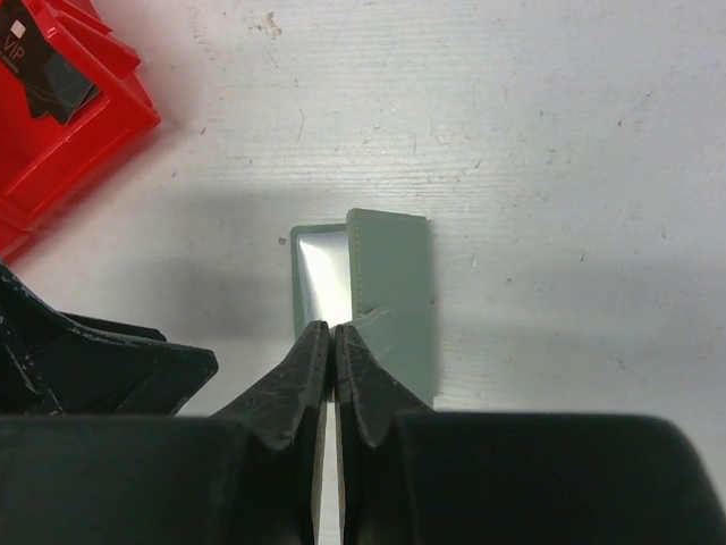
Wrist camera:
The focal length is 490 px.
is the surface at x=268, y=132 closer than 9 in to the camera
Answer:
No.
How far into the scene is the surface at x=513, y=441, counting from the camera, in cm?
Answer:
3.2 cm.
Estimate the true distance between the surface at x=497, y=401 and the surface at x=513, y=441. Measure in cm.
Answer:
25.7 cm.
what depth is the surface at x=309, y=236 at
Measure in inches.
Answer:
11.4 in.
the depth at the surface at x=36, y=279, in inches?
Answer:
13.5 in.
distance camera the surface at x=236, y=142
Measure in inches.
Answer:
11.8 in.
